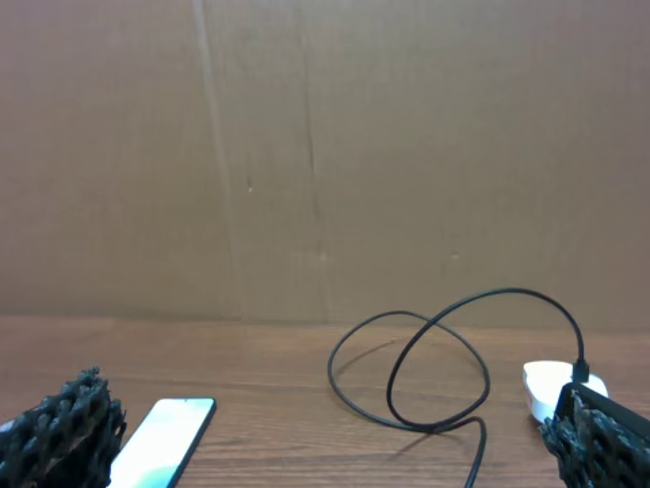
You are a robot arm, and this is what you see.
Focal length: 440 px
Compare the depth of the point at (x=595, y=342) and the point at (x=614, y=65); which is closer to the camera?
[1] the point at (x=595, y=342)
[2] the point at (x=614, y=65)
[2]
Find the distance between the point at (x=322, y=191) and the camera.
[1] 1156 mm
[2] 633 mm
[2]
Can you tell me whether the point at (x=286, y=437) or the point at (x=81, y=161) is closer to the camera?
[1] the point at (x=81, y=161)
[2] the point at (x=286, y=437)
[2]
